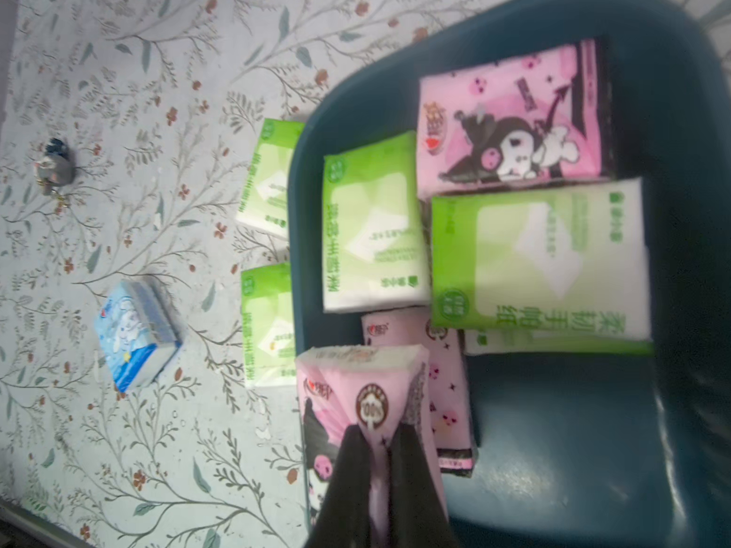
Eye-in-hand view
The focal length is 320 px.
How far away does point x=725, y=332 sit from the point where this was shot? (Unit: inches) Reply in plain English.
The depth of point x=725, y=332 is 3.9 inches.
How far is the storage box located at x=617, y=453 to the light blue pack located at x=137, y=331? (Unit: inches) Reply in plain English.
Straight-line distance, the storage box located at x=617, y=453 to the light blue pack located at x=137, y=331: 12.8 inches.
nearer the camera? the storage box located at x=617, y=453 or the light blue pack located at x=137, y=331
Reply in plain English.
Between the storage box located at x=617, y=453 and the light blue pack located at x=137, y=331, the one more in the foreground is the storage box.
